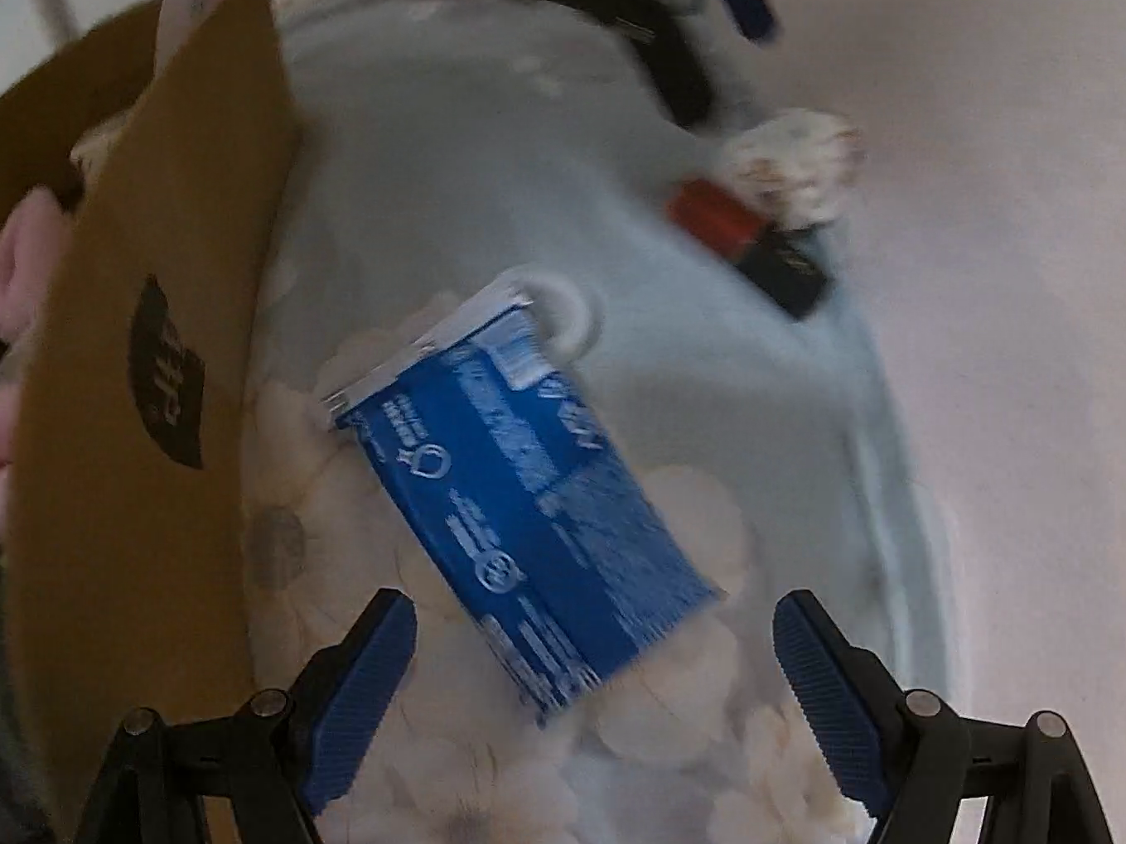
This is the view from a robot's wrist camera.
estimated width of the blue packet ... 5.9cm
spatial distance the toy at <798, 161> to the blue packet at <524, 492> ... 17.2cm
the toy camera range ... 17.2cm
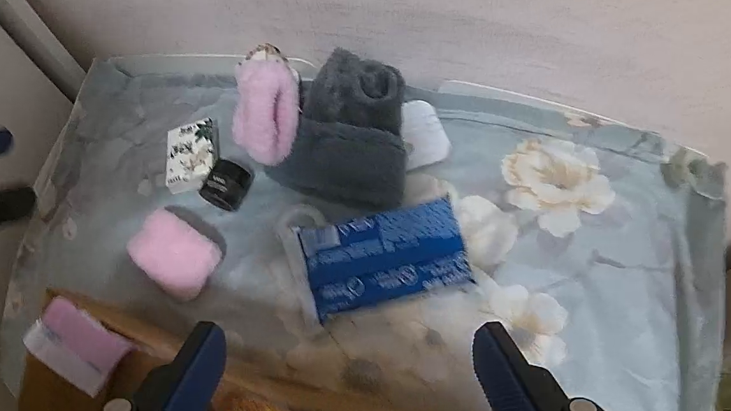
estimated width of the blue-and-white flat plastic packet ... 6.2cm
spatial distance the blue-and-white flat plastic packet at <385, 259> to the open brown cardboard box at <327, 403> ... 12.1cm
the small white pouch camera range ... 32.2cm
